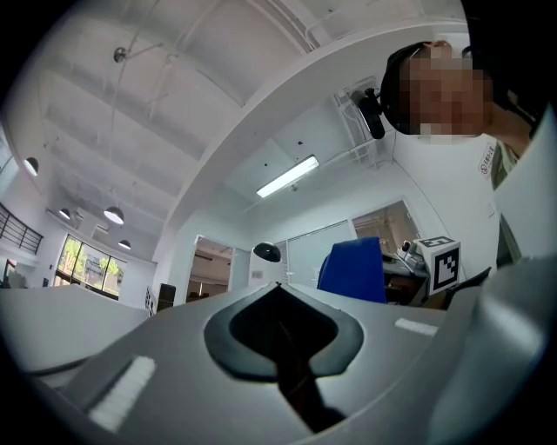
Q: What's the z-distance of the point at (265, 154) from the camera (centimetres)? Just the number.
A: 256.0
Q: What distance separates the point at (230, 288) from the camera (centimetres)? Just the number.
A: 276.3
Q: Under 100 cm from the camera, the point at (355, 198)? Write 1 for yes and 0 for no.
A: 0
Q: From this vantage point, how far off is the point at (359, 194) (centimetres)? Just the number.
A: 225.6
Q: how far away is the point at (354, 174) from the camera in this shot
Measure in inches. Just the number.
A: 96.6
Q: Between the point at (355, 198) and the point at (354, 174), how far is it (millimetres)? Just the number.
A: 607
